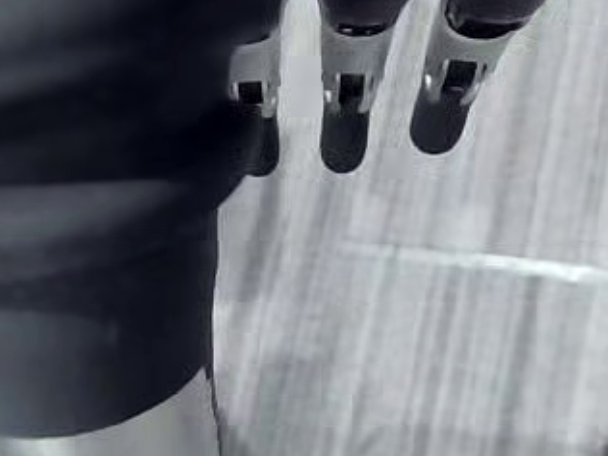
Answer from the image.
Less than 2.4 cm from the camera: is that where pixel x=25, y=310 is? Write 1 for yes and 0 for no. 0
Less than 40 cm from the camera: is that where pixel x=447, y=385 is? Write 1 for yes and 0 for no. 0
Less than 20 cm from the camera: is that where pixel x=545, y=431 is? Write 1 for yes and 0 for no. 0
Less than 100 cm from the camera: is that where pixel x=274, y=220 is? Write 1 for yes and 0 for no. 1
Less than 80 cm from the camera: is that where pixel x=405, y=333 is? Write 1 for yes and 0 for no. 1
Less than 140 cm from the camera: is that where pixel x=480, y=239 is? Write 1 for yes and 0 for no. 1
